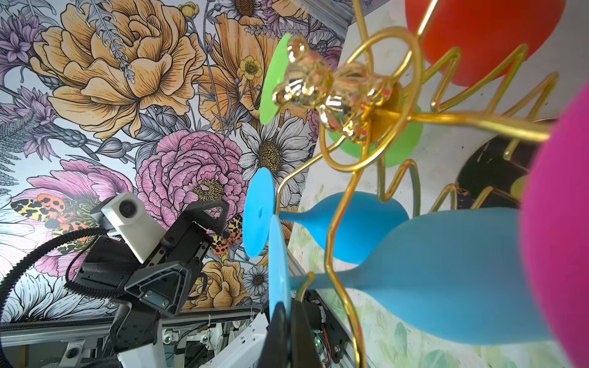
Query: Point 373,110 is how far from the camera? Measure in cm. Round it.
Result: 10
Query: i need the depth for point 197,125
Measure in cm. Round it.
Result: 59
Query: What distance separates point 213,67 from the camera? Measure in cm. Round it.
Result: 56
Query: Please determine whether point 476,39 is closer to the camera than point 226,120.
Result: yes
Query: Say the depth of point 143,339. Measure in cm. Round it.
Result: 33
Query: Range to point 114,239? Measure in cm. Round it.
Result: 31
